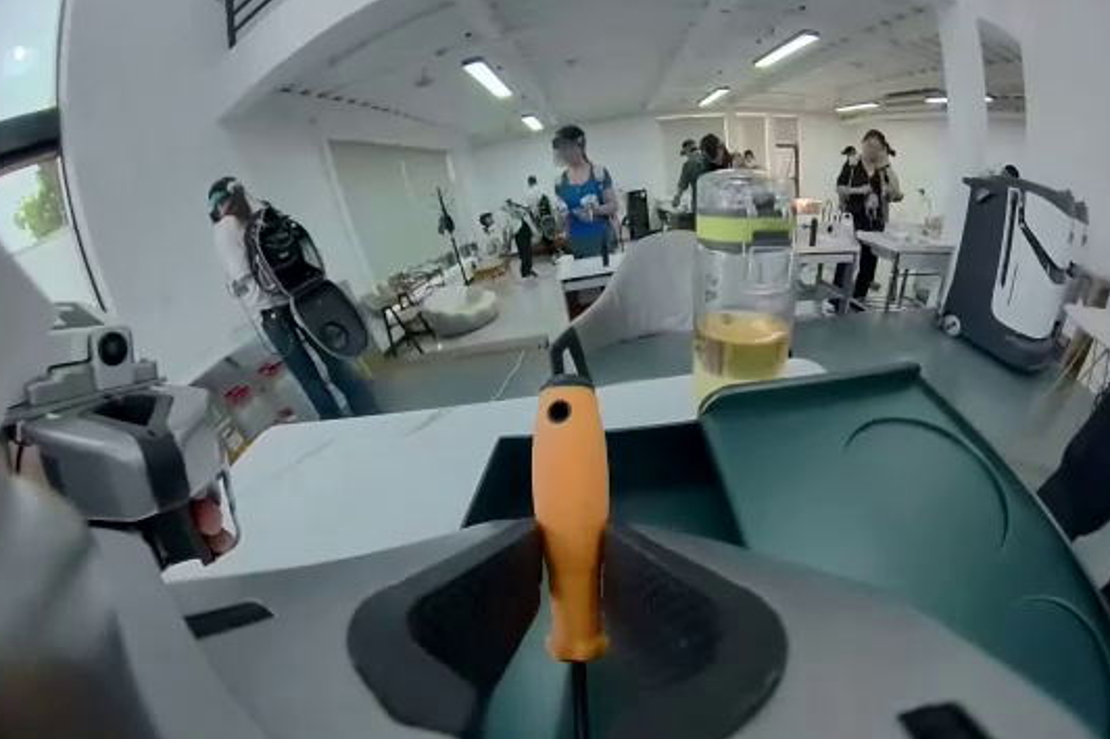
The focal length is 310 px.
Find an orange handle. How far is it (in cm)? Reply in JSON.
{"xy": [574, 508], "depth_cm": 9.5}
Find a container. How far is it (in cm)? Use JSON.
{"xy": [745, 299], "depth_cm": 16.3}
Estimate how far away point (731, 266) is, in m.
0.156
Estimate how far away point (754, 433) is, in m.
0.132
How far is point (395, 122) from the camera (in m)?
3.274
